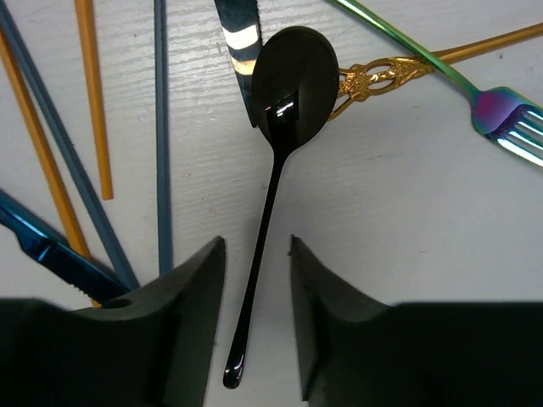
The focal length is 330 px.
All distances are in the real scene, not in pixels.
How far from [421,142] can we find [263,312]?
0.127 metres

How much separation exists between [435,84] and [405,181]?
0.048m

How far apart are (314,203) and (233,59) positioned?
0.264 feet

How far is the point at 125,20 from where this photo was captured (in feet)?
0.485

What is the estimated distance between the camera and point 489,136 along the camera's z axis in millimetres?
161

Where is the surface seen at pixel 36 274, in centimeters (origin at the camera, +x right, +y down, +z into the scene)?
(-13.5, 3.8, 18.7)

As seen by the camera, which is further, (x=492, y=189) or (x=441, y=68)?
(x=492, y=189)

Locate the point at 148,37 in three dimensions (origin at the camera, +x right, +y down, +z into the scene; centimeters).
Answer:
(-5.6, -7.8, 15.0)

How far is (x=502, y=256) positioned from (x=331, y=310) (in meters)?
0.164

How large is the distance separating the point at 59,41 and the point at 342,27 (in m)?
0.129

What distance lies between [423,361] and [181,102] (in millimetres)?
155

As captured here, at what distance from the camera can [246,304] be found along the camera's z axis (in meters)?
0.191

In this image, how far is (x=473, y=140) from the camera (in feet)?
0.539

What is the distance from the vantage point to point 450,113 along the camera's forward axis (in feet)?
0.525

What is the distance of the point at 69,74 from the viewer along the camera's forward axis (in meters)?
0.155

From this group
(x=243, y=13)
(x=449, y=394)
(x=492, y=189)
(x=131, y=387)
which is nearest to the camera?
(x=449, y=394)

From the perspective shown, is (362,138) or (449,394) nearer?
(449,394)

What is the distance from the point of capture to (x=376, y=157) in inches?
6.57

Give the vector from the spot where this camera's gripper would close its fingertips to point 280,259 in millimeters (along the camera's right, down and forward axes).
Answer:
(11, 11, 35)

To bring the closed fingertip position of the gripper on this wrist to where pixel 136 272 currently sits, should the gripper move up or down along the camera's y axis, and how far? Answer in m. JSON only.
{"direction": "down", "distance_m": 0.020}

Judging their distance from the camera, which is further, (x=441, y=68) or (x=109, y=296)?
(x=109, y=296)

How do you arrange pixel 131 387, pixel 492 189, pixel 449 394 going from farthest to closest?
1. pixel 492 189
2. pixel 131 387
3. pixel 449 394

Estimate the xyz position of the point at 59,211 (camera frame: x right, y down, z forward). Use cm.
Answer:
(-11.2, 0.2, 17.3)

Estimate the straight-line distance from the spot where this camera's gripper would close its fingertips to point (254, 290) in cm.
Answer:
4.9

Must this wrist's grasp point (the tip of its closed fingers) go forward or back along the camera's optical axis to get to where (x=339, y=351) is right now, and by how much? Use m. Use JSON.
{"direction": "back", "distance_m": 0.099}

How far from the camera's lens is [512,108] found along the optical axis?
6.15 inches

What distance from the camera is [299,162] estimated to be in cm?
16.8
